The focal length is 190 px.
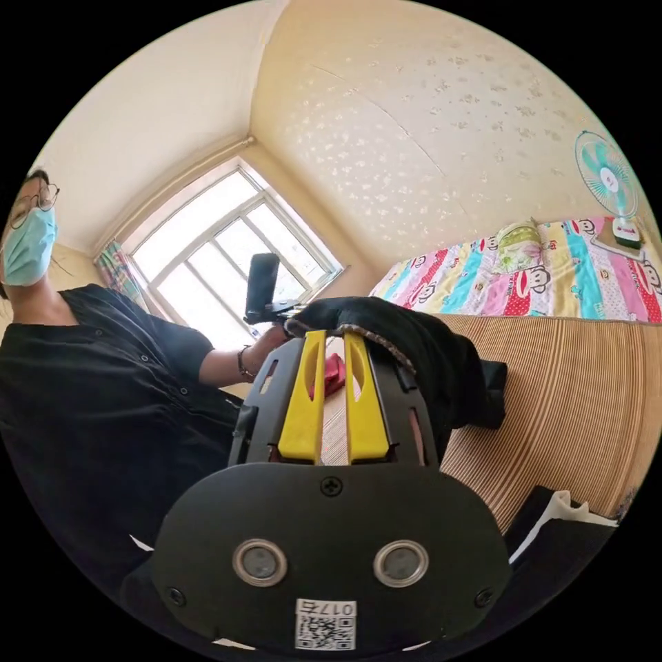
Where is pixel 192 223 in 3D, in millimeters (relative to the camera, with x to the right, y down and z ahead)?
(-1562, -1308, 1587)

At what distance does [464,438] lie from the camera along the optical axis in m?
0.371

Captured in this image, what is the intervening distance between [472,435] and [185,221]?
2810mm

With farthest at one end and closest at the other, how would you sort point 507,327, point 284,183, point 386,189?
point 284,183
point 386,189
point 507,327

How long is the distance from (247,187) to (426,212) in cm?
193.6

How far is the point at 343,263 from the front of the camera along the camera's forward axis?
196.3 cm

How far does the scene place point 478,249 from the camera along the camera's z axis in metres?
0.861

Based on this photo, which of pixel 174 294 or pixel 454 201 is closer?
pixel 454 201

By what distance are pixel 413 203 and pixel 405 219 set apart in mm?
169

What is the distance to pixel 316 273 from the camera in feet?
6.886

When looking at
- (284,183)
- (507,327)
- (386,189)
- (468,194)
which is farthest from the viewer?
(284,183)

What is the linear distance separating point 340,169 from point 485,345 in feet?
5.420

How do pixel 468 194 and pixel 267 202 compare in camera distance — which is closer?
pixel 468 194

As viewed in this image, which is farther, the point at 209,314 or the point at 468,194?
the point at 209,314

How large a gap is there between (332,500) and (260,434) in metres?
0.036

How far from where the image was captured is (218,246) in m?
1.728

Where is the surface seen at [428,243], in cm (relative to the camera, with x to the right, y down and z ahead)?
(73.2, -74.1, 126.4)

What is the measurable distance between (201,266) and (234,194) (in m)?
0.913

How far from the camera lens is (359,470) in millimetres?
48

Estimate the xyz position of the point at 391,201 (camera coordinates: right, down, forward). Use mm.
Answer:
(441, -1045, 1196)

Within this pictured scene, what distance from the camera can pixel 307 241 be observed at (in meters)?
1.955

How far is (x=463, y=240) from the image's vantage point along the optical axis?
102.1 cm

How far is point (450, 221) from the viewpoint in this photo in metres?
0.983
